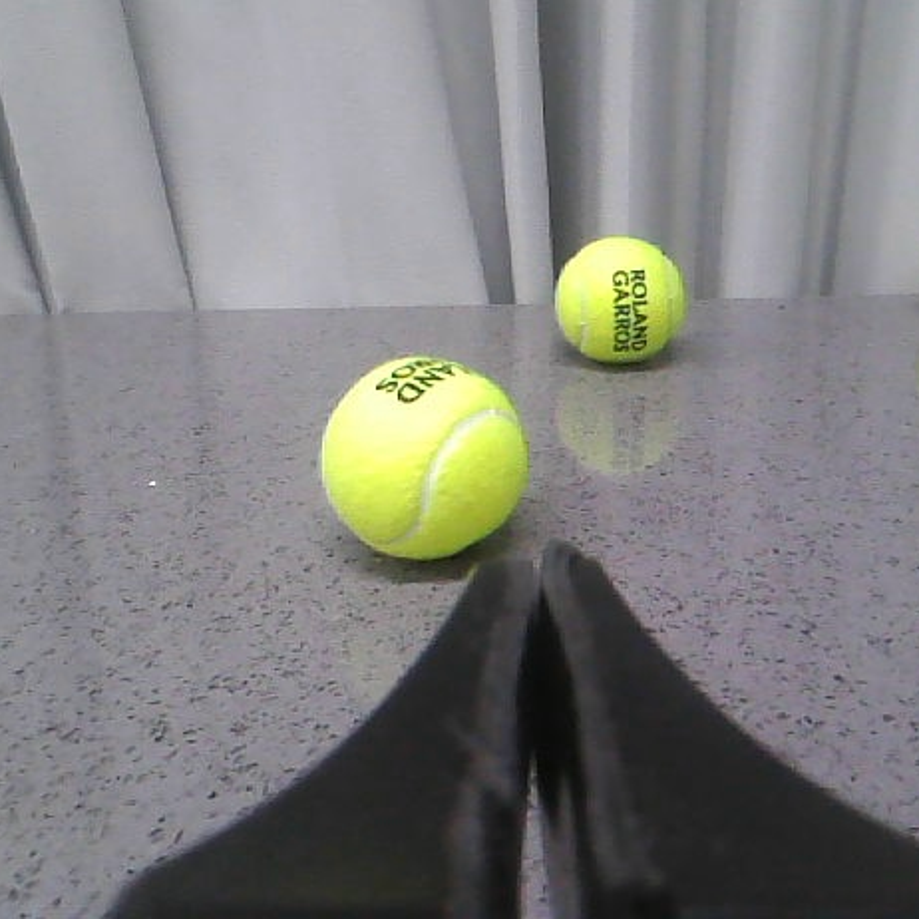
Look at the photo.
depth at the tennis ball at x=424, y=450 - 0.301 metres.
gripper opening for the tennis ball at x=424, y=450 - 0.066 metres.
